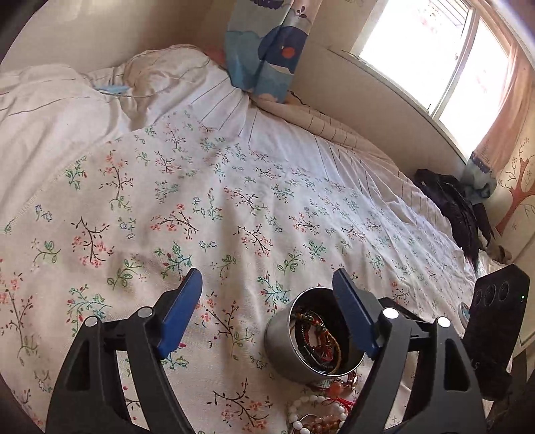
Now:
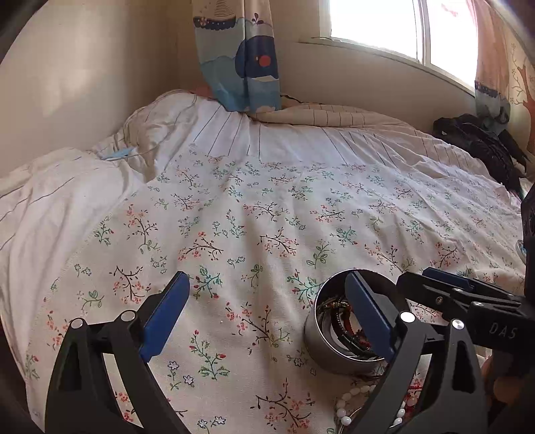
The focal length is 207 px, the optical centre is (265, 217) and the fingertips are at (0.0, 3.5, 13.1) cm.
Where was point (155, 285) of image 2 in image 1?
[120, 251]
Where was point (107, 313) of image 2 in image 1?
[62, 273]
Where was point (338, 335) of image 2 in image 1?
[299, 345]
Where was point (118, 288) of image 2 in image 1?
[78, 244]
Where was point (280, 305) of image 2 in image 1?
[250, 305]
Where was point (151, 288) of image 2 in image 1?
[114, 252]
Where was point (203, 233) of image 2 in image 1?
[182, 206]
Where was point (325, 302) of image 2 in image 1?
[294, 311]
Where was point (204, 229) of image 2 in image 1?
[183, 201]
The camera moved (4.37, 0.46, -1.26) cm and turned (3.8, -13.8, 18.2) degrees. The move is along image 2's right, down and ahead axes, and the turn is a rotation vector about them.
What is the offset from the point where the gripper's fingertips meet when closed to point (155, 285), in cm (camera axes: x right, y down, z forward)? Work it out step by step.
In image 1: (120, 251)
Lens distortion: too large to triangulate
Depth by eye ≈ 20.5 cm
Right of the camera ≈ -12.7 cm
Down from the camera ≈ 7.9 cm
From the fingertips = (right, down, depth) - fingertips = (-12.7, 7.9, 20.5) - (0.0, 3.5, 13.1) = (-12.7, 4.4, 7.4) cm
Between the fingers? no
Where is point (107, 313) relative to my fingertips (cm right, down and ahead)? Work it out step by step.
In image 1: (62, 273)
Lens distortion: too large to triangulate
Depth by eye ≈ 15.3 cm
Right of the camera ≈ -16.8 cm
Down from the camera ≈ 10.3 cm
From the fingertips = (right, down, depth) - fingertips = (-16.8, 10.3, 15.3) - (0.0, 3.5, 13.1) = (-16.8, 6.8, 2.2) cm
Between the fingers? no
